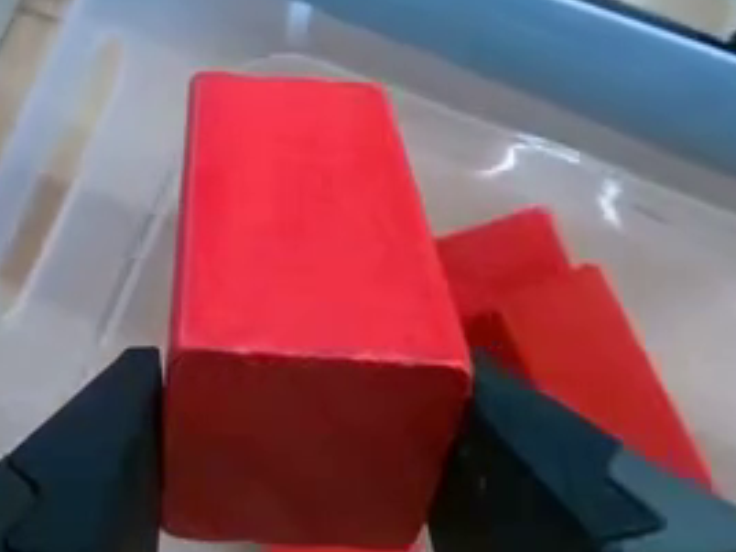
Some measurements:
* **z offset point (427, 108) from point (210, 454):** 13.9cm
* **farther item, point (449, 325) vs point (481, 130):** point (481, 130)
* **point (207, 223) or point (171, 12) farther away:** point (171, 12)
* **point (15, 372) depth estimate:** 20.8cm
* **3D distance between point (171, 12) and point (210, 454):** 16.4cm
